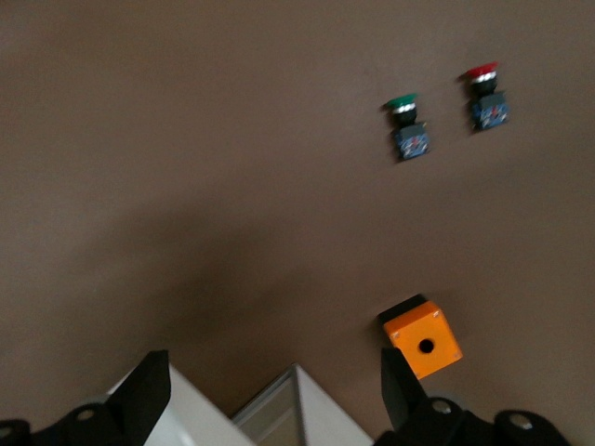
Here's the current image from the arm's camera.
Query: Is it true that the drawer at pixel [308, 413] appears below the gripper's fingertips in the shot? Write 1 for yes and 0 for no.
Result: 1.
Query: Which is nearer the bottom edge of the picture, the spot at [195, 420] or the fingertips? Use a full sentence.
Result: The spot at [195, 420] is nearer the bottom of the picture than the fingertips.
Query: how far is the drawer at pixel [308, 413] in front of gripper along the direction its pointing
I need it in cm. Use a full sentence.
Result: Measured along the approach axis, the fingertips are short of the drawer at pixel [308, 413] by 24.1 centimetres.
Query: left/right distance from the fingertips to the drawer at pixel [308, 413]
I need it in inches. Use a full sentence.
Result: The left/right gap between the gripper fingers and the drawer at pixel [308, 413] measures 0.9 inches right.
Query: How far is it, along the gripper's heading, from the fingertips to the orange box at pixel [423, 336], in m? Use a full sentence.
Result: Moving straight along its axis, the tool tip reaches the level of the orange box at pixel [423, 336] after 0.292 metres.
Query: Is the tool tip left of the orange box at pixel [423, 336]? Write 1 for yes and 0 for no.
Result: 1
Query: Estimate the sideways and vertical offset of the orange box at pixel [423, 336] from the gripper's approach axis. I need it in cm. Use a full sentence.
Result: The in-plane displacement from the gripper axis to the orange box at pixel [423, 336] amounts to 17.6 centimetres right and 12.2 centimetres down.
